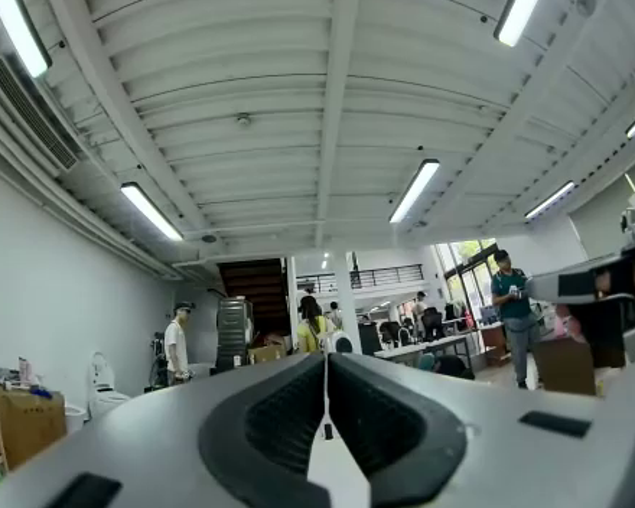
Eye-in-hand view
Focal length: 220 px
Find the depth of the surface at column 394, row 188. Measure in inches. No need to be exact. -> 114 in.
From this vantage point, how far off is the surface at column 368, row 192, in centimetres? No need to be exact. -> 295 cm.
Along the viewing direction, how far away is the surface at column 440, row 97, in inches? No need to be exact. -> 62 in.
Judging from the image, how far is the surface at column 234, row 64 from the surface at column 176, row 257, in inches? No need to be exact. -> 146 in.
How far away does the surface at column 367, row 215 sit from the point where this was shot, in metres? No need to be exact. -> 3.55 m.
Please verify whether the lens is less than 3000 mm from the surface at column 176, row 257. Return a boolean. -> False
